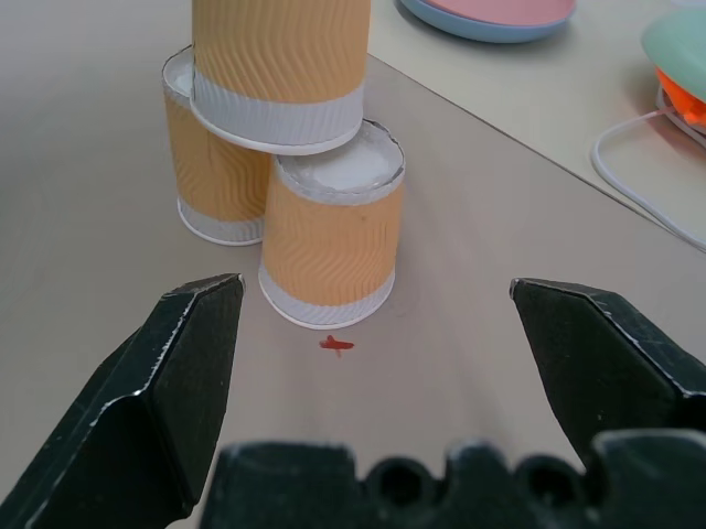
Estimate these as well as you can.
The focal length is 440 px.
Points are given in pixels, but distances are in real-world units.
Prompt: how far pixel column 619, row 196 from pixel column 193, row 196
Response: 29.3 centimetres or so.

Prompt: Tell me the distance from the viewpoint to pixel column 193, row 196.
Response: That's 23.1 centimetres.

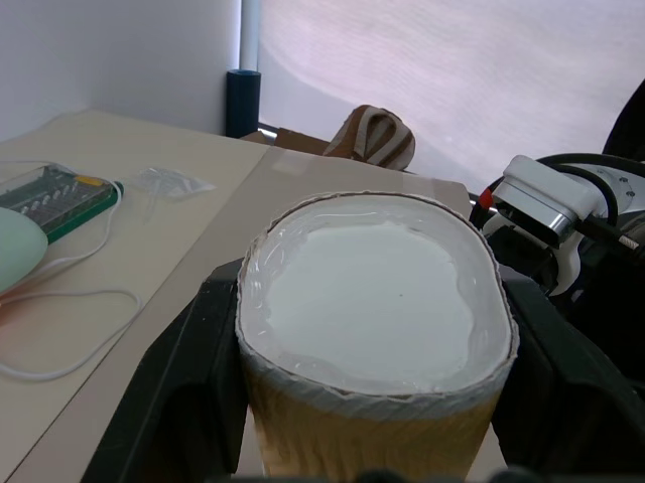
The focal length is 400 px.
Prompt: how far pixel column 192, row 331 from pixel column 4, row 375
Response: 32.8 centimetres or so.

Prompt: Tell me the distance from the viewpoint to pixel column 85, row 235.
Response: That's 45.1 centimetres.

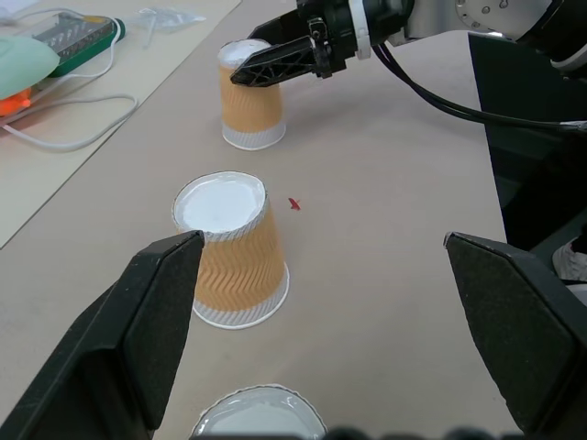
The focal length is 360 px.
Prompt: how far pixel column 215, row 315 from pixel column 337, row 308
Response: 8.0 centimetres or so.

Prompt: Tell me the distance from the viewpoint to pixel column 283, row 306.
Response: That's 24.4 centimetres.

